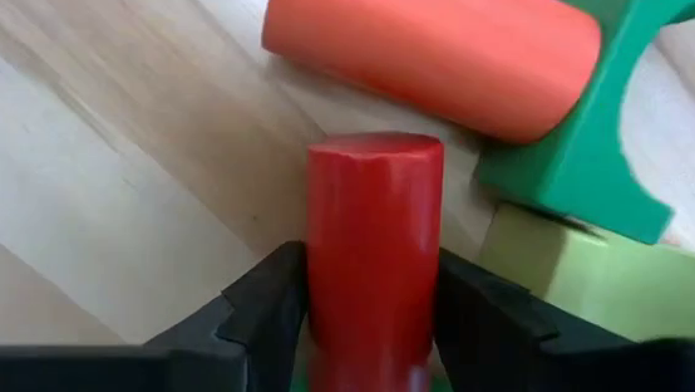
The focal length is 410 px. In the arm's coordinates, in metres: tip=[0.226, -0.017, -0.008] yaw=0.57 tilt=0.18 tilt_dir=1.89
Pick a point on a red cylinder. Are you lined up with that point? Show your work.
Red cylinder: at (372, 251)
Spot straight below the gripper: (364, 259)
Offset right in the picture ≈ -0.002 m
Offset up in the picture ≈ 0.011 m
Picture right, in the arm's axes = (cos(yaw), sin(yaw)) = (cos(0.57), sin(0.57)) = (0.842, 0.540)
Picture up, in the arm's axes = (-sin(yaw), cos(yaw)) = (-0.540, 0.842)
Move = offset right × picture right + offset up × picture up = -0.002 × (0.842, 0.540) + 0.011 × (-0.540, 0.842) = (-0.008, 0.008) m
New position = tip + move = (0.226, -0.017) + (-0.008, 0.008) = (0.218, -0.009) m
Distance to move = √((-0.008)² + 0.008²) = 0.011 m
Lined up (within 0.02 m)? 0.011 < 0.02, so yes
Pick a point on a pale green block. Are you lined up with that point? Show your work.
Pale green block: at (601, 282)
Spot straight below the gripper: (364, 259)
Offset right in the picture ≈ 0.048 m
Offset up in the picture ≈ 0.003 m
Picture right, in the arm's axes = (cos(yaw), sin(yaw)) = (cos(0.57), sin(0.57)) = (0.842, 0.540)
Picture up, in the arm's axes = (-sin(yaw), cos(yaw)) = (-0.540, 0.842)
Move = offset right × picture right + offset up × picture up = 0.048 × (0.842, 0.540) + 0.003 × (-0.540, 0.842) = (0.039, 0.028) m
New position = tip + move = (0.226, -0.017) + (0.039, 0.028) = (0.265, 0.011) m
Distance to move = √(0.039² + 0.028²) = 0.048 m
Lined up (within 0.02 m)? 0.048 ≥ 0.02, so no
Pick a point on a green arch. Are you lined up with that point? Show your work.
Green arch: at (616, 99)
Spot straight below the gripper: (364, 259)
Offset right in the picture ≈ 0.045 m
Offset up in the picture ≈ 0.041 m
Picture right, in the arm's axes = (cos(yaw), sin(yaw)) = (cos(0.57), sin(0.57)) = (0.842, 0.540)
Picture up, in the arm's axes = (-sin(yaw), cos(yaw)) = (-0.540, 0.842)
Move = offset right × picture right + offset up × picture up = 0.045 × (0.842, 0.540) + 0.041 × (-0.540, 0.842) = (0.016, 0.059) m
New position = tip + move = (0.226, -0.017) + (0.016, 0.059) = (0.242, 0.042) m
Distance to move = √(0.016² + 0.059²) = 0.061 m
Lined up (within 0.02 m)? 0.061 ≥ 0.02, so no
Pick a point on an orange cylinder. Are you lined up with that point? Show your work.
Orange cylinder: at (432, 43)
Spot straight below the gripper: (364, 259)
Offset right in the picture ≈ 0.008 m
Offset up in the picture ≈ 0.051 m
Picture right, in the arm's axes = (cos(yaw), sin(yaw)) = (cos(0.57), sin(0.57)) = (0.842, 0.540)
Picture up, in the arm's axes = (-sin(yaw), cos(yaw)) = (-0.540, 0.842)
Move = offset right × picture right + offset up × picture up = 0.008 × (0.842, 0.540) + 0.051 × (-0.540, 0.842) = (-0.021, 0.047) m
New position = tip + move = (0.226, -0.017) + (-0.021, 0.047) = (0.205, 0.030) m
Distance to move = √((-0.021)² + 0.047²) = 0.051 m
Lined up (within 0.02 m)? 0.051 ≥ 0.02, so no
